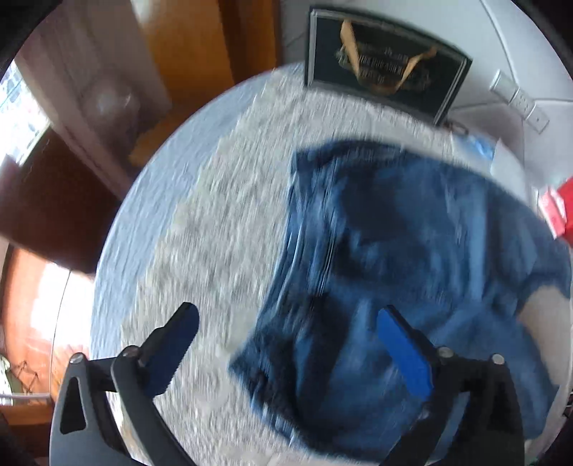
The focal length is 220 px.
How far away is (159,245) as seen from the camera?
0.803 feet

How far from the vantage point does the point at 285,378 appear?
0.173 meters

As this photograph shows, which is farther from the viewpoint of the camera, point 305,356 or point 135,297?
point 135,297

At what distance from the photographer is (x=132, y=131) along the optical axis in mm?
766

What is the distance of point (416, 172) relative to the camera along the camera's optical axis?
25.5cm

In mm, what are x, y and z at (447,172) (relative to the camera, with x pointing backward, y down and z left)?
(-250, -104, -241)

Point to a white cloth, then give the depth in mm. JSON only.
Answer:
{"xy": [200, 222], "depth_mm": 253}

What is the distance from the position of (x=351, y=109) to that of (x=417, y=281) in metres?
0.299

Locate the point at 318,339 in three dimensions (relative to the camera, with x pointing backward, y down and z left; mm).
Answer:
(-189, 90, -31)

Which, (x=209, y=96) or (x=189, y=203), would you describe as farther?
(x=209, y=96)

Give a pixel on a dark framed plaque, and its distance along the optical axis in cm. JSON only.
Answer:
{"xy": [387, 68], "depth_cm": 24.5}

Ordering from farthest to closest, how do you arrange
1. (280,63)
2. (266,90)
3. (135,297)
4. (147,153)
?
1. (147,153)
2. (280,63)
3. (266,90)
4. (135,297)

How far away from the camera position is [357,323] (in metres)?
0.195

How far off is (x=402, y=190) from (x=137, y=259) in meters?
0.353

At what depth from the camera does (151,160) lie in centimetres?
29.9

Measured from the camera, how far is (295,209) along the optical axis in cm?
24.3

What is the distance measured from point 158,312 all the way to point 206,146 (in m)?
0.243

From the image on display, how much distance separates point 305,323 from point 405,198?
19.1 centimetres

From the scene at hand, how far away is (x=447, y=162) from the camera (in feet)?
0.911
